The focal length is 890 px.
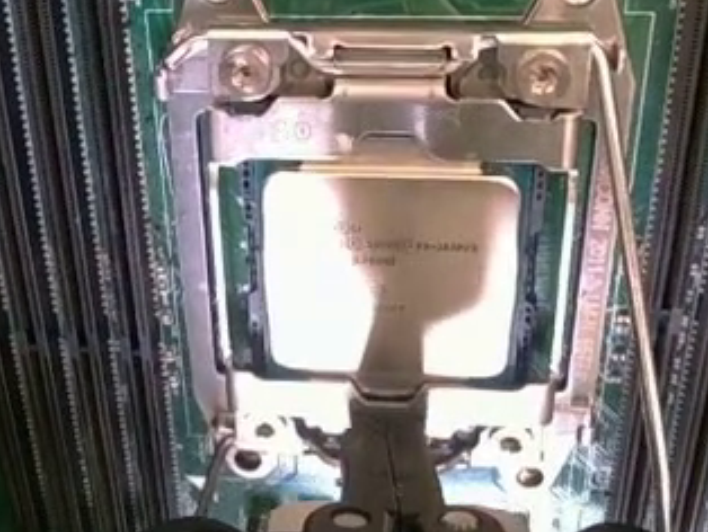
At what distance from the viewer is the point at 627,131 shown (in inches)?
5.69

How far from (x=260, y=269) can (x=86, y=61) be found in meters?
0.046

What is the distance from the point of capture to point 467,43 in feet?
0.448

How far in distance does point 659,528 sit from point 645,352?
0.042m

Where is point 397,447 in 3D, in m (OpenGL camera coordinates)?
(0.007, -0.029, -0.146)

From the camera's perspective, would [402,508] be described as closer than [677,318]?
Yes

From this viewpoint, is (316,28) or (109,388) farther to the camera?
(109,388)

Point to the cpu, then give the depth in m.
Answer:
(388, 258), 0.152 m

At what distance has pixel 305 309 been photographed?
0.158 metres

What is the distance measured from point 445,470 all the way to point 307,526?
0.224 ft

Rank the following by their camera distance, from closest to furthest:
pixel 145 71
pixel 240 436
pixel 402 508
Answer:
pixel 402 508 < pixel 145 71 < pixel 240 436

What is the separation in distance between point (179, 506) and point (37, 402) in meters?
0.038

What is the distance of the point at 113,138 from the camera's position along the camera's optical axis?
5.95 inches

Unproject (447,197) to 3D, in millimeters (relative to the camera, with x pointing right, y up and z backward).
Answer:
(15, 11, -146)

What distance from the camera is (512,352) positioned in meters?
0.160

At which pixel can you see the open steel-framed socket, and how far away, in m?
(384,84), 0.140 m

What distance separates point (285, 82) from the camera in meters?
0.142

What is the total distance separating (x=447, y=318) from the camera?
0.514 ft

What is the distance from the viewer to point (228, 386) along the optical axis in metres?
0.169
